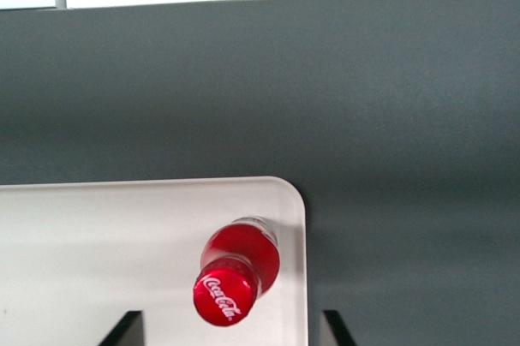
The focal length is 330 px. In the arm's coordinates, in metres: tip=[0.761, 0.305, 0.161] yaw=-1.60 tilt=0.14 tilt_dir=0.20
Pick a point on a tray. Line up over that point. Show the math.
Tray: at (74, 257)
Where the gripper would land: (229, 319)
Error right in the picture ~ -0.174 m
Error up in the picture ~ 0.005 m
Picture right, in the arm's axes = (cos(yaw), sin(yaw)) = (cos(-1.60), sin(-1.60)) = (-0.029, -1.000)
Picture up, in the arm's axes = (-sin(yaw), cos(yaw)) = (1.000, -0.029)
Move = error right * picture right + error up * picture up = -0.174 * (-0.029, -1.000) + 0.005 * (1.000, -0.029) = (0.010, 0.174) m
New position = tip + move = (0.761, 0.305) + (0.010, 0.174) = (0.771, 0.479) m
Distance to move = sqrt(0.010**2 + 0.174**2) = 0.174 m
Lined up to begin with (within 0.02 m)? 0.174 >= 0.02, so no
